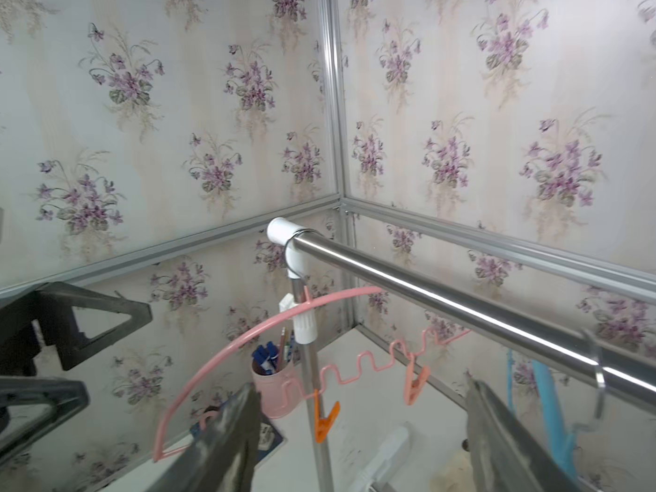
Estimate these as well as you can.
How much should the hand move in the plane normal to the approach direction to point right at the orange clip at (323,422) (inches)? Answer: 1.9 inches left / 12.5 inches down.
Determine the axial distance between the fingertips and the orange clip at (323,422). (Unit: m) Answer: About 0.194 meters.
